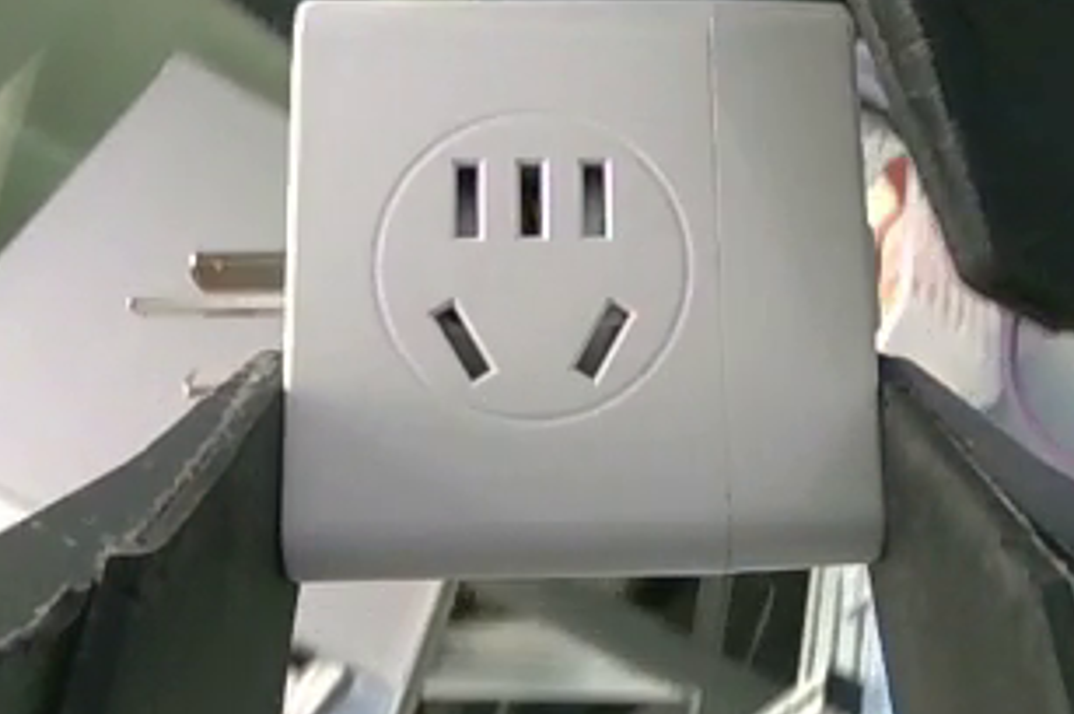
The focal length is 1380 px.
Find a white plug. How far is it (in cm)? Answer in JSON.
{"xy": [582, 271], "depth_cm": 13.2}
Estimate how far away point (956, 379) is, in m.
0.895
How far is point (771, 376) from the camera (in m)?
0.130
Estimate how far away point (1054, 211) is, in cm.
10.9
